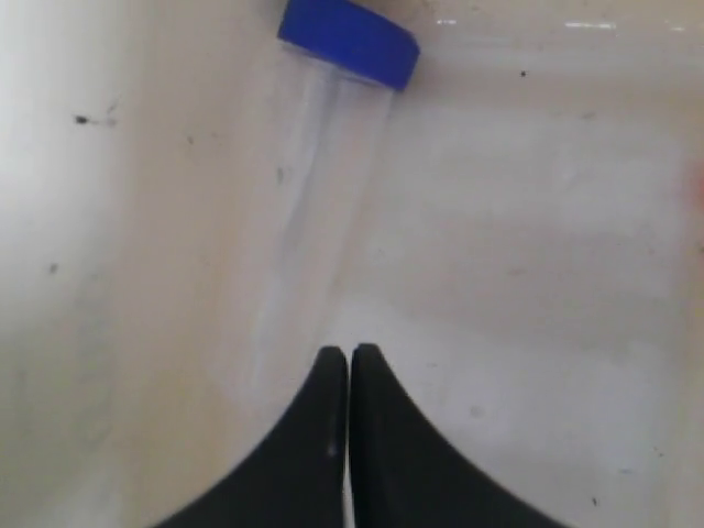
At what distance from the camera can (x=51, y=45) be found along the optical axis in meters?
0.096

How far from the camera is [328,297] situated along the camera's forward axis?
165 millimetres

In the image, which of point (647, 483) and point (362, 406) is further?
point (647, 483)

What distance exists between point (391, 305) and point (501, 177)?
4.8cm

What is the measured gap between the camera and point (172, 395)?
161 millimetres

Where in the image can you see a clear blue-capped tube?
(331,165)

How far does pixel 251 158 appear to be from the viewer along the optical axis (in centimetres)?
16.3

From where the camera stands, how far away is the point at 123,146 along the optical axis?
121 millimetres

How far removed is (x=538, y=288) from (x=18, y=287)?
12.1cm

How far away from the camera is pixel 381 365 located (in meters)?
0.105

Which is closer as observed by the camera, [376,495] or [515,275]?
[376,495]

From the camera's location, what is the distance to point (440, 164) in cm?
14.9

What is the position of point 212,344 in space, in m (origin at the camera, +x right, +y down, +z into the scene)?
(-0.044, 0.033, 0.173)

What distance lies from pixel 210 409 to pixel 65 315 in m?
0.075

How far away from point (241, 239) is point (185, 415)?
0.057 meters

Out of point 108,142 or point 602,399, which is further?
point 602,399

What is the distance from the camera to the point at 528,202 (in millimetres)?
144

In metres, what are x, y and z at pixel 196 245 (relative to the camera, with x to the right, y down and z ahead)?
(-0.044, 0.001, 0.155)
